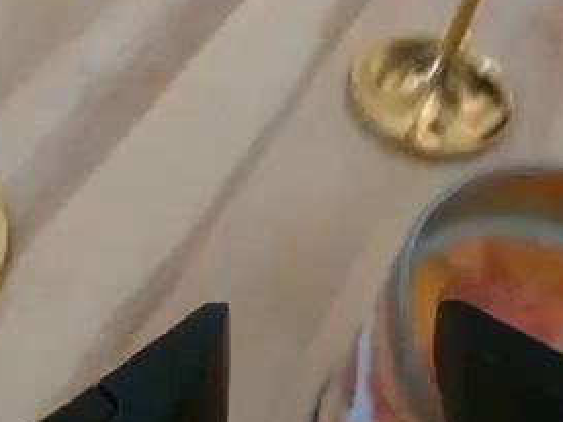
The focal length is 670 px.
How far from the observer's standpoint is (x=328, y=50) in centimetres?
30.0

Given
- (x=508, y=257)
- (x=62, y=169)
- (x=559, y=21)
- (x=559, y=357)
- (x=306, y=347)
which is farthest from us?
(x=559, y=21)

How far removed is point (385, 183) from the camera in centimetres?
25.8

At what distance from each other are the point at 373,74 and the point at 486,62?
0.058 m

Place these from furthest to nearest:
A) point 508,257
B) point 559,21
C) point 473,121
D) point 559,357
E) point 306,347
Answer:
1. point 559,21
2. point 473,121
3. point 306,347
4. point 508,257
5. point 559,357

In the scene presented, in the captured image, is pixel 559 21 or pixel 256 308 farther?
pixel 559 21

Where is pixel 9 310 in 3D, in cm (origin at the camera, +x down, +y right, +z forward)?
(3.1, -8.5, 20.4)

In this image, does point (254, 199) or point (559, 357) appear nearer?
point (559, 357)

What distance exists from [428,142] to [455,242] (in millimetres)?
133

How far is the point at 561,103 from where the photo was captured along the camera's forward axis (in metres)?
0.302

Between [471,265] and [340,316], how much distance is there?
8.6 cm

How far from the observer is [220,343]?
0.297ft

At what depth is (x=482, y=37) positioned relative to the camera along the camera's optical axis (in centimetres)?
32.2

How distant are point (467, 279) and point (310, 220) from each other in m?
0.107

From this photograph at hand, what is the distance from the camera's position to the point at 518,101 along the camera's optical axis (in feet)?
0.980

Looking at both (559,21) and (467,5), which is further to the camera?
(559,21)

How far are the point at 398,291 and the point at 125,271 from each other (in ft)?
0.396

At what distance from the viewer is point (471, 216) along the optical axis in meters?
0.143

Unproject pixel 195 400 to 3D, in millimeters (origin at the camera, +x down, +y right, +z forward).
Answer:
(22, -10, 77)

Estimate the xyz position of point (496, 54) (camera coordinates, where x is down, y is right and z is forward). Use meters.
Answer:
(-0.074, 0.102, 0.316)

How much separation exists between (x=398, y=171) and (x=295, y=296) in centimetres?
7.3

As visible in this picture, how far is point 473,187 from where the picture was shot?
14.0 cm

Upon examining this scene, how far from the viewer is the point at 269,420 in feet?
0.644
